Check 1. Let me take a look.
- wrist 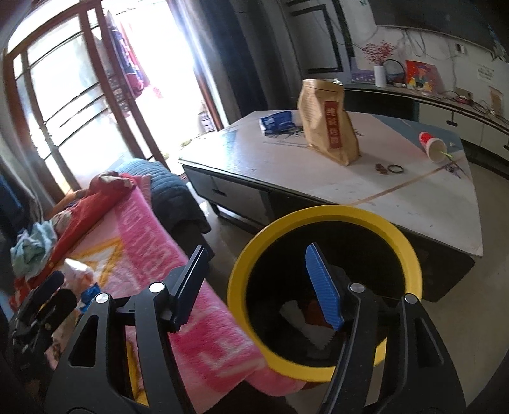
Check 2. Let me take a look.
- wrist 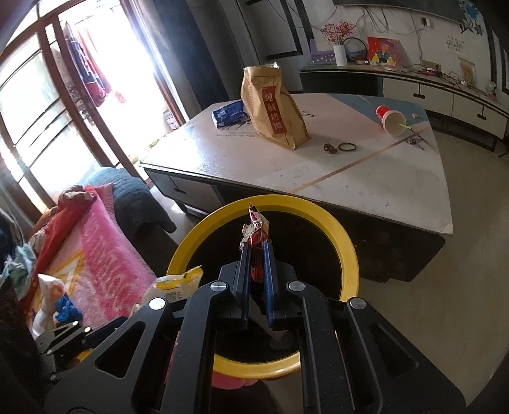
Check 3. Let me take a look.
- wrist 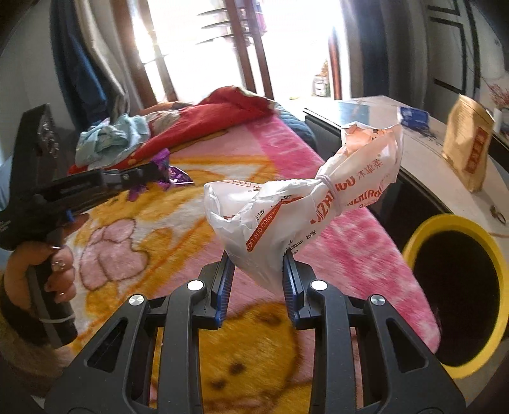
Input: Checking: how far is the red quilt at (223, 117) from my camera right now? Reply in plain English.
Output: Around 469 millimeters.
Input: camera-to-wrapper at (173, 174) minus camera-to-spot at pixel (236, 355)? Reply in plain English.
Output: by 80 millimeters
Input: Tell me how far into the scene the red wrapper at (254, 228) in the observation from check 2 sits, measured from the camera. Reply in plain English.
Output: The depth is 135 millimeters.
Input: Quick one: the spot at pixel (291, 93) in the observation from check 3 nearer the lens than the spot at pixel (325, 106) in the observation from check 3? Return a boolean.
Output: false
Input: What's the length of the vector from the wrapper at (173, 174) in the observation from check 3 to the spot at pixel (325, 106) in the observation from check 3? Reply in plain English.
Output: I'd say 969 millimeters.
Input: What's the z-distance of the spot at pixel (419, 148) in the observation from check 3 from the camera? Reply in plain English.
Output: 497 millimeters from the camera.
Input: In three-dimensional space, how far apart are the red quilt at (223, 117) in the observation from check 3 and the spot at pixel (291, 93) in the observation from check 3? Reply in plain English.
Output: Around 2499 millimeters, point to point.
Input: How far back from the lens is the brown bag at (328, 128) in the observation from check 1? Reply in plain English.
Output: Depth: 499 millimeters.
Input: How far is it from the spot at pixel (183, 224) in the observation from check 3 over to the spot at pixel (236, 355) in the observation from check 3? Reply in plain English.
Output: roughly 183 millimeters
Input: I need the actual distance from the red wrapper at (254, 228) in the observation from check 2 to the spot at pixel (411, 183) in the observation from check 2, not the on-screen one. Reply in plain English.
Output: Looks like 414 millimeters.
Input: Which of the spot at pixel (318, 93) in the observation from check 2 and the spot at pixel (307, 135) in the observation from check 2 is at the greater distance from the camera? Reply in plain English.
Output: The farther one is the spot at pixel (318, 93) in the observation from check 2.
